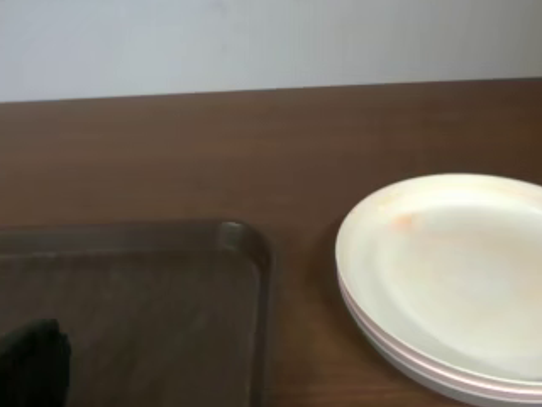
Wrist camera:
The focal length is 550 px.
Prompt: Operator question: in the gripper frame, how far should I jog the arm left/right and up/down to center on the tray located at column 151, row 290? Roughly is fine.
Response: It's 11 centimeters to the left and 16 centimeters down.

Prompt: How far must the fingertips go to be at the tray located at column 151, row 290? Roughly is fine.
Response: I'd put it at 28 centimeters.

